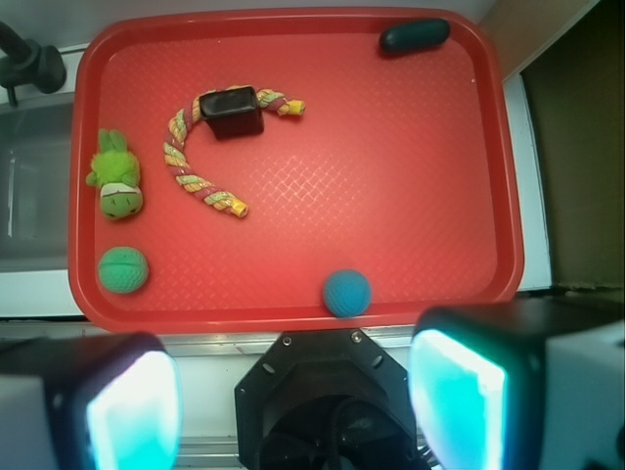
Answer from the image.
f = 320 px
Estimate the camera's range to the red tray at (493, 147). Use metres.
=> 0.298 metres
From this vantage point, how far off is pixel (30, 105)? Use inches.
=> 12.0 inches
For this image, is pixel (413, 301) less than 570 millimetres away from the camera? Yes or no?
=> yes
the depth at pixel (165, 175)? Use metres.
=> 0.298 metres
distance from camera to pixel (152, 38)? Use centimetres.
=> 30.9 centimetres
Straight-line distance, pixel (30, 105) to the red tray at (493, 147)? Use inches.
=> 18.3 inches
